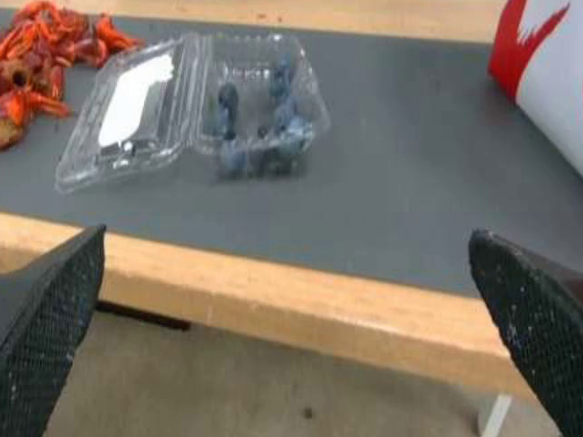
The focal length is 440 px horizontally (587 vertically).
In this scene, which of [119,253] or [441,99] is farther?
[441,99]

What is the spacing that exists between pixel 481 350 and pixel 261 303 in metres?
0.12

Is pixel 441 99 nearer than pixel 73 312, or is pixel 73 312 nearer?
pixel 73 312

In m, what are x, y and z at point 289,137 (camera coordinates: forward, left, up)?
(0.324, 0.002, 0.045)

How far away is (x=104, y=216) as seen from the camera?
11.54 inches

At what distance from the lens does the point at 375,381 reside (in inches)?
47.18

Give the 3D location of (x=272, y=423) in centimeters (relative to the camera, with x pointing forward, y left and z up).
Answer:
(109.0, 4.9, -38.4)

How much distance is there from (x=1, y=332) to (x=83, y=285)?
30 mm

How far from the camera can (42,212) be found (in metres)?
0.29

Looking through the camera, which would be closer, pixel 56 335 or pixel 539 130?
pixel 56 335

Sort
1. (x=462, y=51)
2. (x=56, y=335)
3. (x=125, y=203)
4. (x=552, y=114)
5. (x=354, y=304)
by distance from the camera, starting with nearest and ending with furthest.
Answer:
1. (x=56, y=335)
2. (x=354, y=304)
3. (x=125, y=203)
4. (x=552, y=114)
5. (x=462, y=51)

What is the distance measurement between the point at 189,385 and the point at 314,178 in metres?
0.92

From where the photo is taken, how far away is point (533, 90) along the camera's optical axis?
407 mm

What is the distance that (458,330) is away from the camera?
0.24 meters

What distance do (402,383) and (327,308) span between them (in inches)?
40.68

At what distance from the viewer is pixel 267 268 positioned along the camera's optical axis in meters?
0.27

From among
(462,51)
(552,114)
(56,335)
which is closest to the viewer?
(56,335)

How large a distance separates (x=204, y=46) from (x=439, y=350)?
324 mm

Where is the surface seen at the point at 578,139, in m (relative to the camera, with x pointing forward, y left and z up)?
(0.350, -0.214, 0.045)

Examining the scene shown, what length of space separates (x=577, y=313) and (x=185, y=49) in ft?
1.33

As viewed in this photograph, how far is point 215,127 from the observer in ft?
1.19

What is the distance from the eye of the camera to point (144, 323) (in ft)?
4.16

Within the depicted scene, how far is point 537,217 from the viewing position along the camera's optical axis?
0.32 meters
